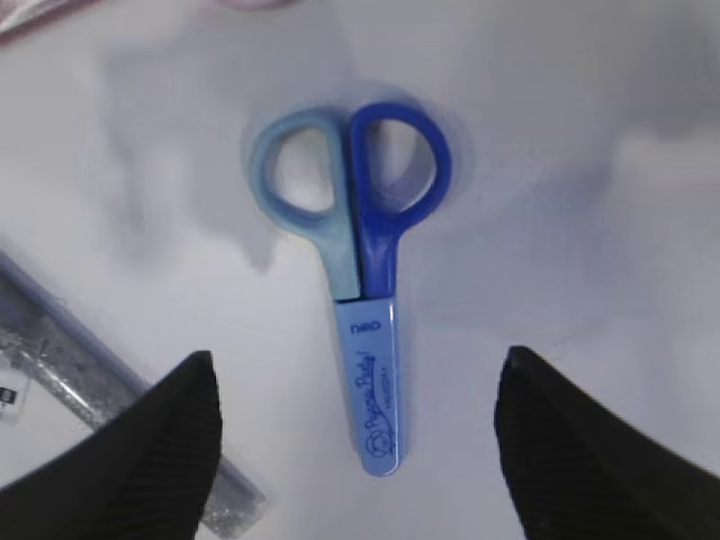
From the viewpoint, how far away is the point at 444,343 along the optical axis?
0.561 feet

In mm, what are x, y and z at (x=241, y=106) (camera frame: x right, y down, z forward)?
(-31, -36, 141)

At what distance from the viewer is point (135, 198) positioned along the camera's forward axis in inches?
5.88

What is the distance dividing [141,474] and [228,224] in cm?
8.3

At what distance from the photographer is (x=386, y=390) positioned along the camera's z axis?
0.169 meters

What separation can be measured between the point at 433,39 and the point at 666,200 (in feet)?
0.263

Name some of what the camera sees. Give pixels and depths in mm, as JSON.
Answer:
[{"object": "blue scissors", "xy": [360, 282], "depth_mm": 156}]

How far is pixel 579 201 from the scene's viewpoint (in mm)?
155

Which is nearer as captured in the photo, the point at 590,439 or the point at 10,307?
the point at 590,439

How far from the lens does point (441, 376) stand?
17.6cm

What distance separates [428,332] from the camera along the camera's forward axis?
6.66 inches

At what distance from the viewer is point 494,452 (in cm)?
18.9

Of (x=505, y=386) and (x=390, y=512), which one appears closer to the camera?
(x=505, y=386)

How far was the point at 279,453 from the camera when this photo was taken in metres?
0.185

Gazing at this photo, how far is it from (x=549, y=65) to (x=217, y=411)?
115mm

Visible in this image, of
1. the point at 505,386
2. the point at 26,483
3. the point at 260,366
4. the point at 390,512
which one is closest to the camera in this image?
the point at 26,483

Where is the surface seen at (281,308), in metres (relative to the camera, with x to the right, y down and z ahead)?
(-0.024, 0.018, 0.164)

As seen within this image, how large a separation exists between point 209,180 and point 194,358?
0.054 meters
